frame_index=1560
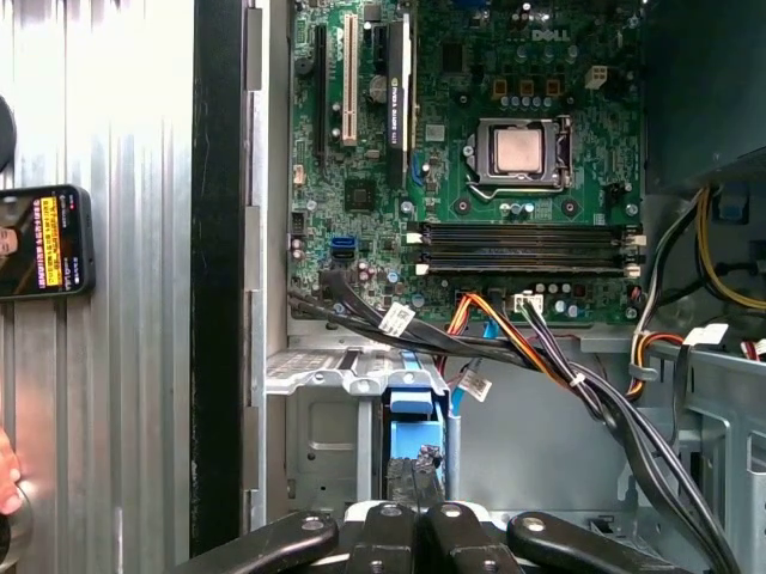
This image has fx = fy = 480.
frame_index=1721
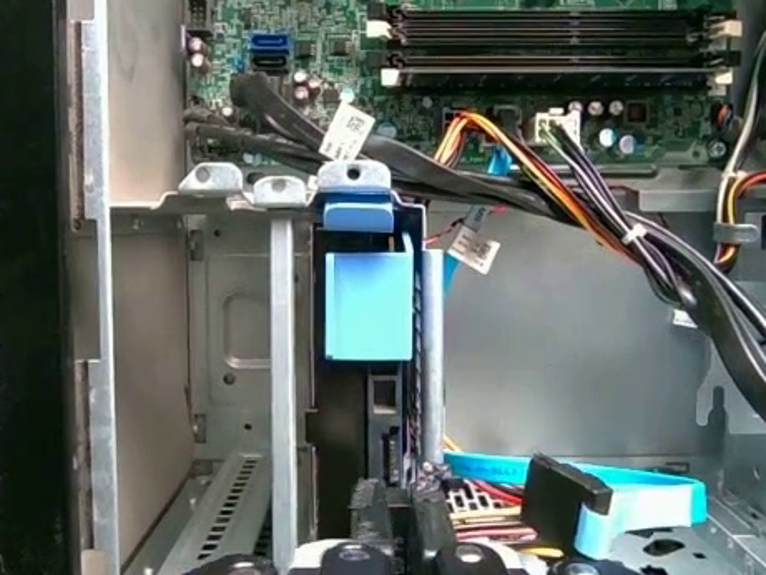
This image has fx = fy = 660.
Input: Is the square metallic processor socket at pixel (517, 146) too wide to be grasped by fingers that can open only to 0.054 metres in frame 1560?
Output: No
